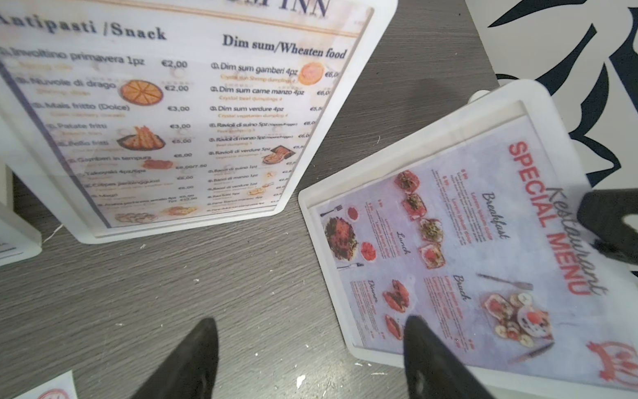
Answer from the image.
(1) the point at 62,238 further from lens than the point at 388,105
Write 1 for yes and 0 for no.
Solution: 0
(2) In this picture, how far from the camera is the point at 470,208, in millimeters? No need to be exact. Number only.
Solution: 184
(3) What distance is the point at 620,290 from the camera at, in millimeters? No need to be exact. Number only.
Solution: 146
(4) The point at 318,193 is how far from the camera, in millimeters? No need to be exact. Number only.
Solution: 274
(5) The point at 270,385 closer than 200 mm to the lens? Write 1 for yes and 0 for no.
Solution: 0
